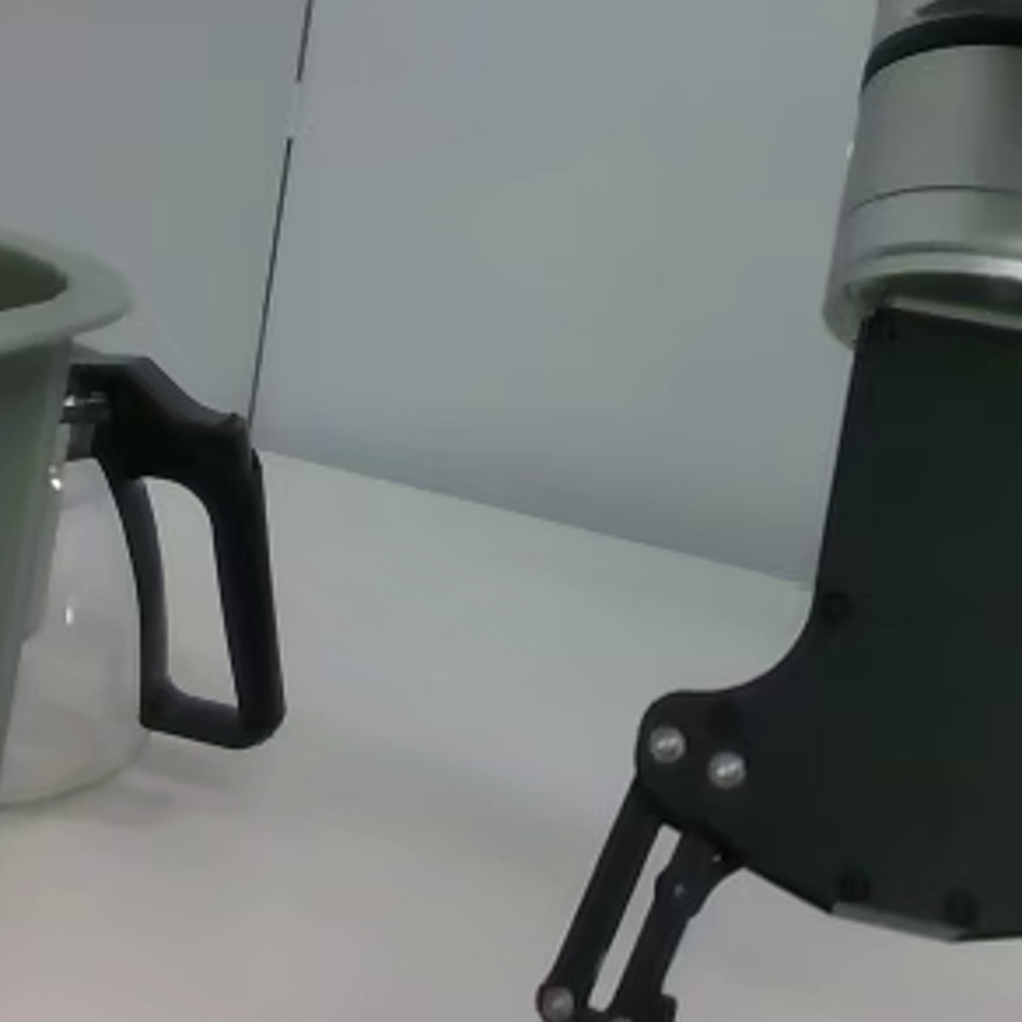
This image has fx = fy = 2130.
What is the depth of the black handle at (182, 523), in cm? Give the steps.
True span ≈ 11.4 cm
Edge pixels: (139, 358), (241, 747)
Span in the image = √((241 − 139)² + (747 − 358)²) = 402 px
Depth = focal length × true span ÷ span in the image = 2130 × 11.4 ÷ 402 = 60.4 cm
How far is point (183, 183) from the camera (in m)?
0.889
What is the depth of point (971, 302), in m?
0.360
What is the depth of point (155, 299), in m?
0.887
